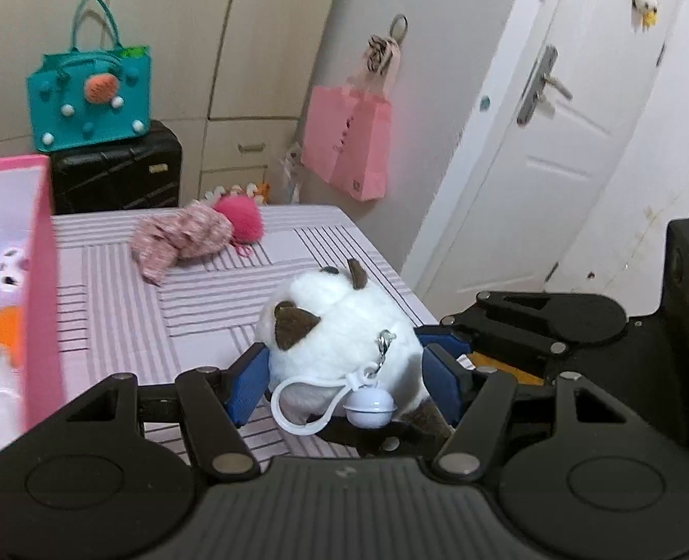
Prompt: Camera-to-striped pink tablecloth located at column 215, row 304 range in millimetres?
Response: 342 millimetres

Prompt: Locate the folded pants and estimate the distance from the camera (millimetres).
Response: Not in frame

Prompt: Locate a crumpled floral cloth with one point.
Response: column 184, row 239

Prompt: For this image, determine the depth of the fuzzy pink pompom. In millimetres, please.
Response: 407 millimetres

